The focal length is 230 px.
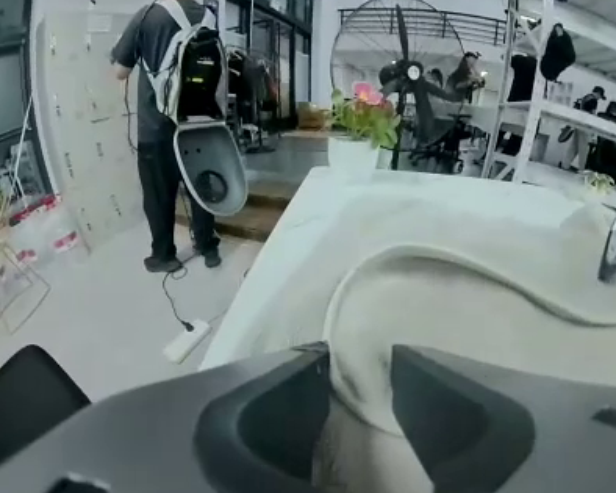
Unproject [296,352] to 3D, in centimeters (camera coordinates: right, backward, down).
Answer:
(-0.6, -10.4, 4.8)

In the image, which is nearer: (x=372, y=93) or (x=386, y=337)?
(x=386, y=337)

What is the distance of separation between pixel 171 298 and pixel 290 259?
1327mm

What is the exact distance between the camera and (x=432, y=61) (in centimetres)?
87.5

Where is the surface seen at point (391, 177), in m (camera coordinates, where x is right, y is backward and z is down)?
(0.150, -0.399, -0.126)

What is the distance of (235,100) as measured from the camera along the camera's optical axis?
2.901m

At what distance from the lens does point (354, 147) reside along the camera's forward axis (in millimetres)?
332

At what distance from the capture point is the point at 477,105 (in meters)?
1.637

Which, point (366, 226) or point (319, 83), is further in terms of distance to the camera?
point (319, 83)

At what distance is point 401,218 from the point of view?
25.8 cm

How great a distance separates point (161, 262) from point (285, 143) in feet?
9.400

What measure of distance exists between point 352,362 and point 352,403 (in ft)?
0.075

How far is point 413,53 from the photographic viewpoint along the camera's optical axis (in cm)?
85.9

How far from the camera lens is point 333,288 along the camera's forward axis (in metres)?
0.168

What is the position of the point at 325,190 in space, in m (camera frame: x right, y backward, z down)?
(0.025, -0.343, -0.083)

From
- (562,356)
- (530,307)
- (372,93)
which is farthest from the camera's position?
(372,93)

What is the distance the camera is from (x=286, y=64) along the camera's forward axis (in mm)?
4509

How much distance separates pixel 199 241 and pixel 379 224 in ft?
4.987

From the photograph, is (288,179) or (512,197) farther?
(288,179)

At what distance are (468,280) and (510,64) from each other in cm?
178.6

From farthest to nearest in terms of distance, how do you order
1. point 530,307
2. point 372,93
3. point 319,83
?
1. point 319,83
2. point 372,93
3. point 530,307

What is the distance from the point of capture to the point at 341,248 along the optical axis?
0.694ft

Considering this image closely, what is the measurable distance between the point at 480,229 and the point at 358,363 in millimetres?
218
